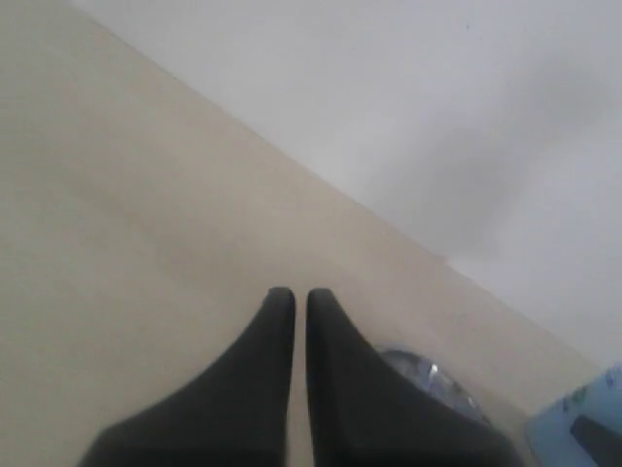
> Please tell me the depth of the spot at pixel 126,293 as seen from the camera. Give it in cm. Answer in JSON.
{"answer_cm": 34.7}
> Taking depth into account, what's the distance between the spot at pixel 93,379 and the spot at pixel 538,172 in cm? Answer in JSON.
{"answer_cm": 61.4}
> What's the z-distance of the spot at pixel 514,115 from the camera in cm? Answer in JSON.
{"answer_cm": 63.0}
